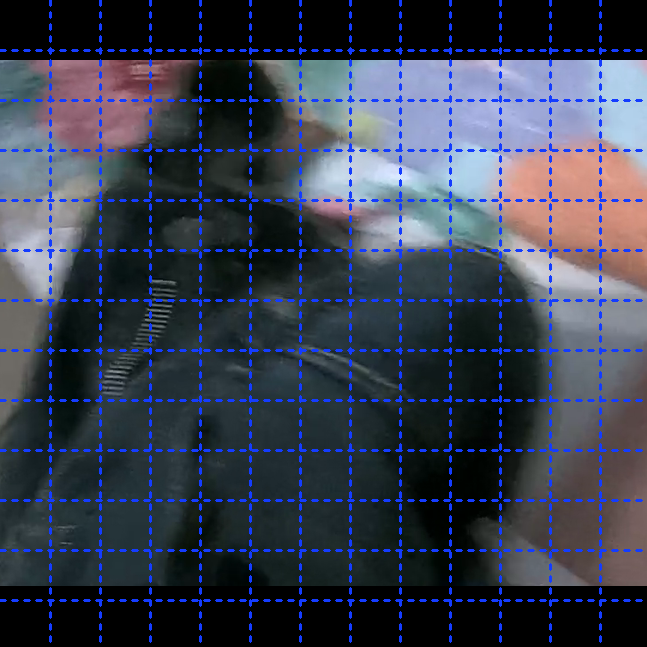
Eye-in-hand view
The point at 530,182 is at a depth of 0.204 metres.
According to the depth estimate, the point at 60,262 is 0.444 metres from the camera.
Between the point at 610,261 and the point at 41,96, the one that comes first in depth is the point at 610,261.
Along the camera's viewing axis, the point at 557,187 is 0.194 metres out.
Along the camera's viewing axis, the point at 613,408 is 0.165 metres out.
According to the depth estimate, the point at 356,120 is 0.305 metres from the camera.
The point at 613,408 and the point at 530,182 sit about 0.079 metres from each other.
